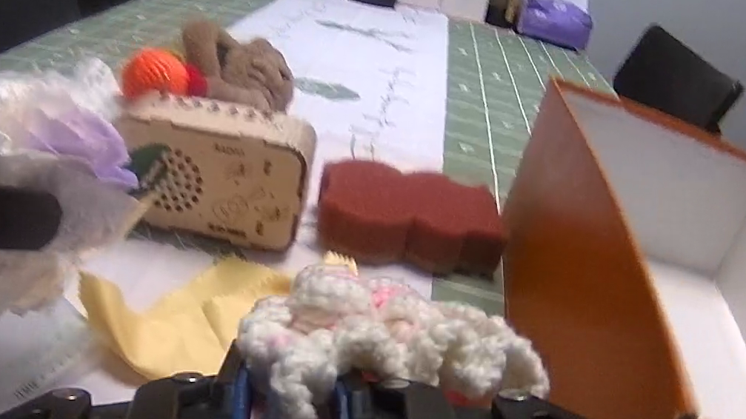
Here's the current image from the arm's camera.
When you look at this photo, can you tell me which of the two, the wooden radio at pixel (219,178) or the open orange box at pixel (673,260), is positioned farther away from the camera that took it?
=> the open orange box
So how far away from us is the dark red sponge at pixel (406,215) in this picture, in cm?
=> 32.3 cm, roughly.
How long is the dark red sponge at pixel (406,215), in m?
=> Maybe 0.115 m.
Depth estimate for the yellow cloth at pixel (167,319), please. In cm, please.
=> It's 26.6 cm away.
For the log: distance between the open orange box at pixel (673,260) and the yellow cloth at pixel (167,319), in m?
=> Estimated: 0.390 m.
